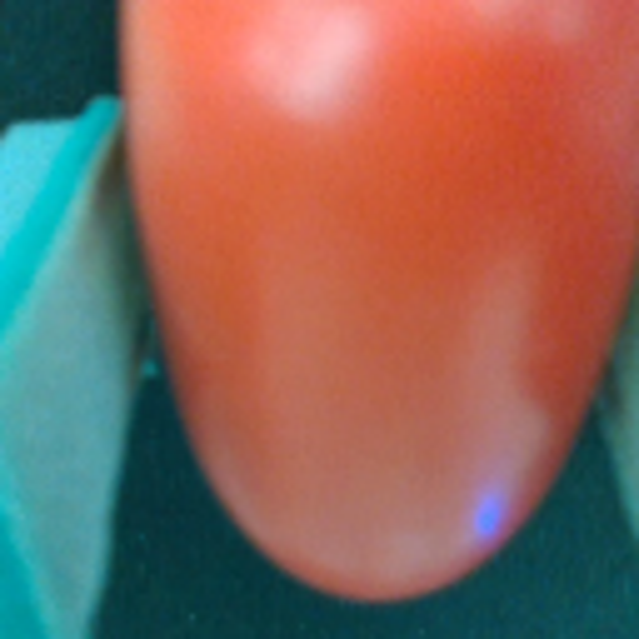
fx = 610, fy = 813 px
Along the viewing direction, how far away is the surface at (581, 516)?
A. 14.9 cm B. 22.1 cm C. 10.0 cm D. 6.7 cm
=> C
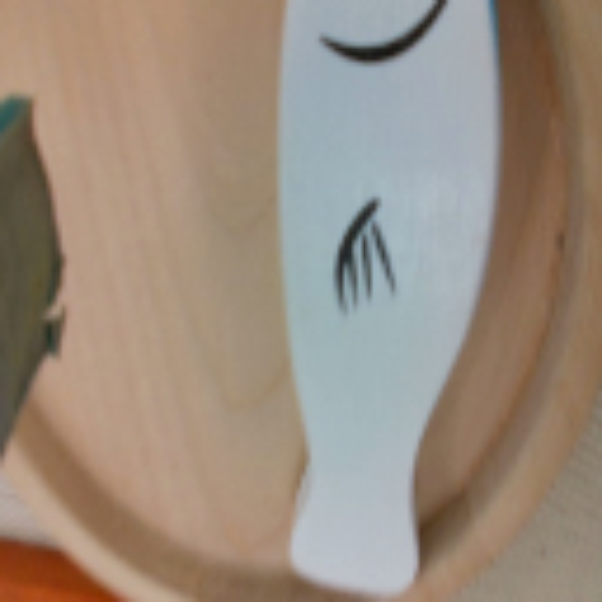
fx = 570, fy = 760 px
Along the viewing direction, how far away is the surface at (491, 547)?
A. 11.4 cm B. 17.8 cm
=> A
